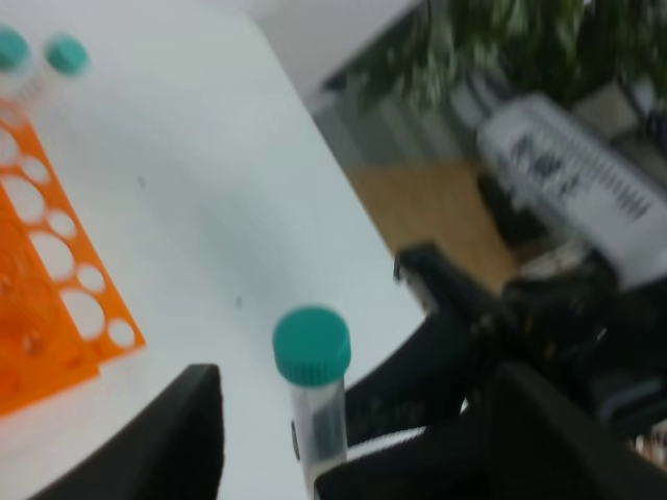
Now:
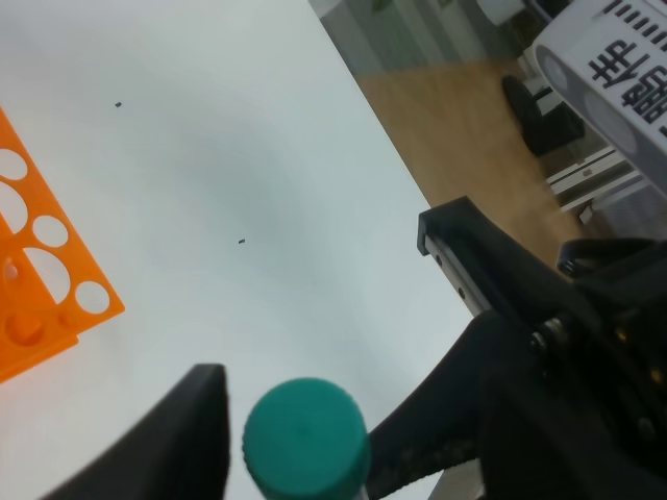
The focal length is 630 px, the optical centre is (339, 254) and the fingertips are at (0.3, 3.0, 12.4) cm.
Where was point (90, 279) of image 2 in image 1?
[120, 319]
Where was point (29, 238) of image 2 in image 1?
[76, 282]
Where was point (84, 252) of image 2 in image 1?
[117, 297]
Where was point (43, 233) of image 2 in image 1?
[83, 281]
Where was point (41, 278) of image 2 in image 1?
[74, 320]
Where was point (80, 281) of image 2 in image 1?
[112, 320]
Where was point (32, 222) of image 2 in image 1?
[78, 271]
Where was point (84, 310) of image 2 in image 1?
[115, 343]
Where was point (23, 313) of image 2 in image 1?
[66, 341]
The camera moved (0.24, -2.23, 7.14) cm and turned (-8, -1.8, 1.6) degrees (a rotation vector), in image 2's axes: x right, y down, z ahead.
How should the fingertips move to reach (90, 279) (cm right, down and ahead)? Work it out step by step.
In image 1: (120, 319)
Lens distortion: small
Without the rotation = (120, 319) rotated by (8, 1.8, -1.6) degrees = (144, 236)
Shift in x = 144 − 90 = 54 px
Pixels from centre = 144 − 339 = -195 px
Depth = (focal length × move right − pixels from centre × move ahead) ÷ shift = (630 × 0.24 − (-195) × 7.14) ÷ 54 = (151.2 − (-1392.3)) ÷ 54 = 1543.5 ÷ 54 = 28.6 cm
Right of the camera = (x − centre x) × depth ÷ focal length = (90 − 339) × 28.6 ÷ 630 = -11.3 cm
Down from the camera = (y − centre y) × depth ÷ focal length = (279 − 254) × 28.6 ÷ 630 = 1.1 cm
From the fingertips = (right, down, depth) − fingertips = (-11.3, 1.1, 28.6) − (0.3, 3.0, 12.4) = (-11.6, -1.9, 16.2) cm
Between the fingers? no
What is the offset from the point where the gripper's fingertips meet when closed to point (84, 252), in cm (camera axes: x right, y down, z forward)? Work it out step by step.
In image 1: (117, 297)
Lens distortion: small
Without the rotation = (117, 297) rotated by (8, 1.8, -1.6) degrees = (139, 215)
Shift in x = 139 − 84 = 55 px
Pixels from centre = 139 − 339 = -200 px
Depth = (focal length × move right − pixels from centre × move ahead) ÷ shift = (630 × 0.24 − (-200) × 7.14) ÷ 55 = (151.2 − (-1428)) ÷ 55 = 1579.2 ÷ 55 = 28.7 cm
Right of the camera = (x − centre x) × depth ÷ focal length = (84 − 339) × 28.7 ÷ 630 = -11.6 cm
Down from the camera = (y − centre y) × depth ÷ focal length = (252 − 254) × 28.7 ÷ 630 = -0.1 cm
From the fingertips = (right, down, depth) − fingertips = (-11.6, -0.1, 28.7) − (0.3, 3.0, 12.4) = (-11.9, -3.1, 16.3) cm
Between the fingers? no
